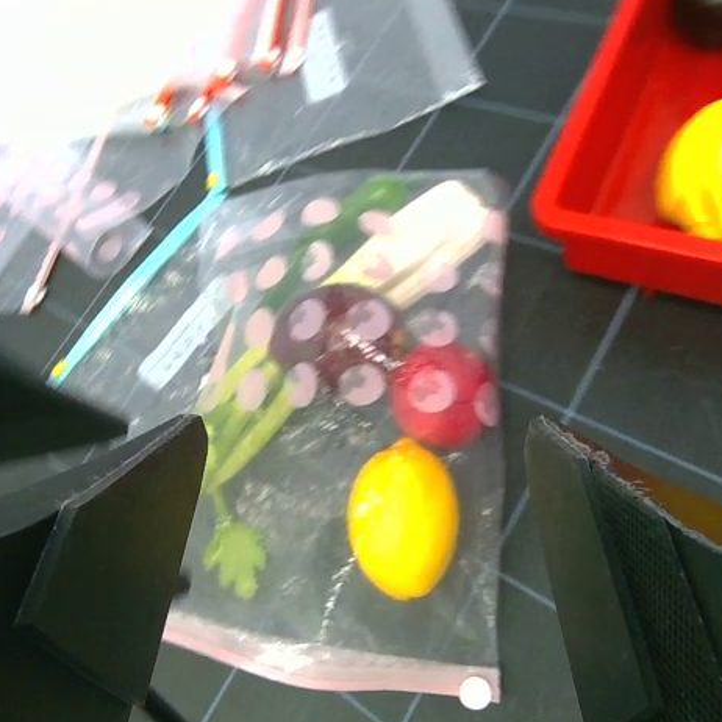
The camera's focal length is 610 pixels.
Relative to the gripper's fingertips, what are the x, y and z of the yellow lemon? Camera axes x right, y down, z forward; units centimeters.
[2.0, 6.6, 18.1]
